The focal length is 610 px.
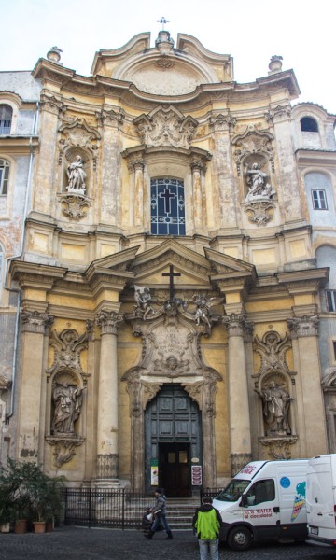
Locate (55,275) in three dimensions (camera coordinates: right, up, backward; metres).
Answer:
(-3.61, 0.13, -19.67)

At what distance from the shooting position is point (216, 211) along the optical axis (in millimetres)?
22797

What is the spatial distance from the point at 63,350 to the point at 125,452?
3785mm

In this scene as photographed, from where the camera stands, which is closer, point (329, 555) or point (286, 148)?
point (329, 555)

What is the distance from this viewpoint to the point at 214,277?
20.5 metres

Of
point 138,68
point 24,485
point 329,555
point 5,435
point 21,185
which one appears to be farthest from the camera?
point 138,68

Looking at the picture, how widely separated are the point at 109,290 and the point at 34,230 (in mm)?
3353

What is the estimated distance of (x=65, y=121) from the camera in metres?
23.0

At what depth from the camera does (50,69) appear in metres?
22.8

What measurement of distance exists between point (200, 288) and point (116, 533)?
8.94m

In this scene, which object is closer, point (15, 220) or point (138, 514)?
point (138, 514)

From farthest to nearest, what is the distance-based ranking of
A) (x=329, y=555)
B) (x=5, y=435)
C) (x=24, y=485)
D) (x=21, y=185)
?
(x=21, y=185) → (x=5, y=435) → (x=24, y=485) → (x=329, y=555)

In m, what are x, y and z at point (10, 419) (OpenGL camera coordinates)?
(-4.67, -4.15, -18.22)

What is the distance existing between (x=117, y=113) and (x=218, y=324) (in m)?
9.16

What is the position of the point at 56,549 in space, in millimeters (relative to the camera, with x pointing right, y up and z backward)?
(-2189, -5285, -12031)

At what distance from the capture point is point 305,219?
21.8 m

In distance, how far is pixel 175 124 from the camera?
953 inches

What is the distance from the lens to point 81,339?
2014cm

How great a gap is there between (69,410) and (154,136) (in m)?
11.1

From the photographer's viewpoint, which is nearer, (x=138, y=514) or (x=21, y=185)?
(x=138, y=514)

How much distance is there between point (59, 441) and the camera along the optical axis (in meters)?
18.7

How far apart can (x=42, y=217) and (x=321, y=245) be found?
32.0 ft

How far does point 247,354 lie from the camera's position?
20609 millimetres
